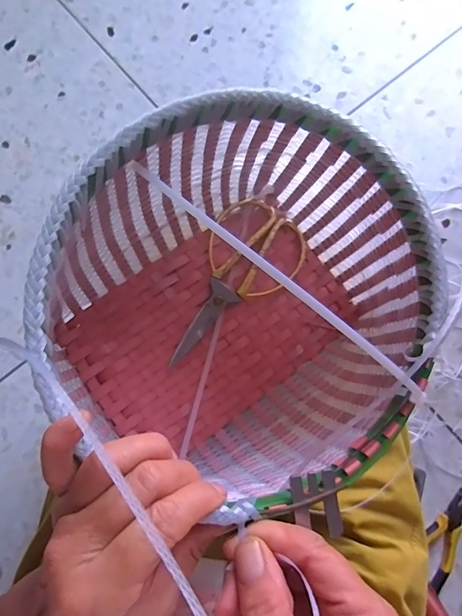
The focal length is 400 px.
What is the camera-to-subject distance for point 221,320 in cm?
38.4

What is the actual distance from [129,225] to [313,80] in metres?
0.785

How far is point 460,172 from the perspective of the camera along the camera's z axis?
861mm

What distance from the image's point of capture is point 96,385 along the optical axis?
356 mm

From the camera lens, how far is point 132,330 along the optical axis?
36.9cm

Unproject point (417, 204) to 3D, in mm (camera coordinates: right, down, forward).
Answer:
(112, -62, 241)

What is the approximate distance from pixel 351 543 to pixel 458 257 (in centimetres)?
68.3

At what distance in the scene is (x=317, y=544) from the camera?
0.635 feet

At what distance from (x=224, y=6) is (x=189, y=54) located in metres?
0.157

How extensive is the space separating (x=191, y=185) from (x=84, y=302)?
14.4 cm

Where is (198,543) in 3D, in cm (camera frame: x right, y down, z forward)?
(-1.7, 12.2, 20.7)

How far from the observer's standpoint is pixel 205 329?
1.237 ft

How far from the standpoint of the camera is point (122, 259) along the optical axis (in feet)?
1.192

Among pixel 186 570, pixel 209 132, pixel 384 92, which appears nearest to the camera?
pixel 186 570

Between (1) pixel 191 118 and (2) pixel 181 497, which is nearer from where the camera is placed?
(2) pixel 181 497

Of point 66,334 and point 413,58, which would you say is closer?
point 66,334

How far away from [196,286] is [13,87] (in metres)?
0.859

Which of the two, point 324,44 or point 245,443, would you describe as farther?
point 324,44

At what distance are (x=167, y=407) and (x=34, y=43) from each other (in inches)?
39.32

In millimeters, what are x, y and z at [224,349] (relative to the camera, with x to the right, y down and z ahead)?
(-6, 39, 383)

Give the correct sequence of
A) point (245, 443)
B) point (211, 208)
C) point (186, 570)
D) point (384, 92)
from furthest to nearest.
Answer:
point (384, 92) > point (211, 208) > point (245, 443) > point (186, 570)

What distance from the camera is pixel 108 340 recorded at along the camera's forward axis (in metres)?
0.366

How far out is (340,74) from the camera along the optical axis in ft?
3.012
